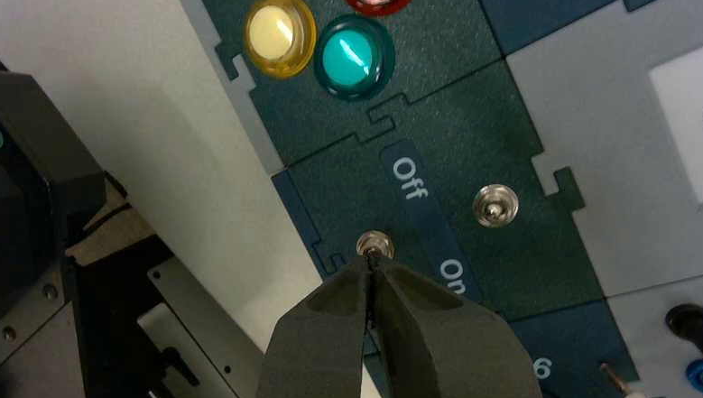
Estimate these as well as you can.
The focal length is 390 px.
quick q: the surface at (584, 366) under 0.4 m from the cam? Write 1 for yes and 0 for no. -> 1
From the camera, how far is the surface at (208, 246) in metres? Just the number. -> 0.314
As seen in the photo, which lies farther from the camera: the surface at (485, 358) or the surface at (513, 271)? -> surface at (513, 271)
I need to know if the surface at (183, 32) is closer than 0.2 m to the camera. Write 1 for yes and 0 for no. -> 0
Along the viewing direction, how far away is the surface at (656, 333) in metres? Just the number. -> 0.147
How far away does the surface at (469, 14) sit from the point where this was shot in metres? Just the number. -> 0.140
